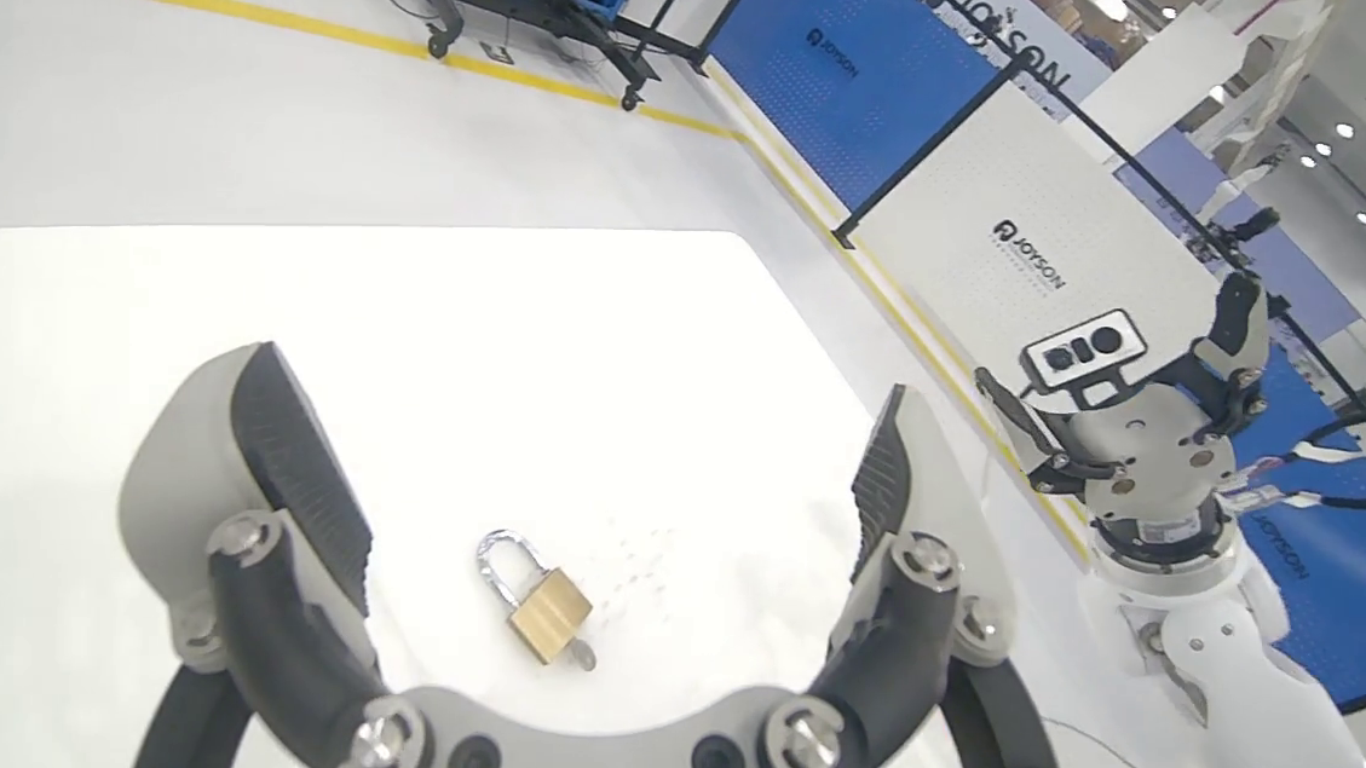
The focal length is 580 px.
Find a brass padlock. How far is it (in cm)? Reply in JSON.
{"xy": [554, 606], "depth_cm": 32.8}
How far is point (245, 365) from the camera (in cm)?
9.2
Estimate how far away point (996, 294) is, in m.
2.567
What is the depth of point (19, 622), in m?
0.211
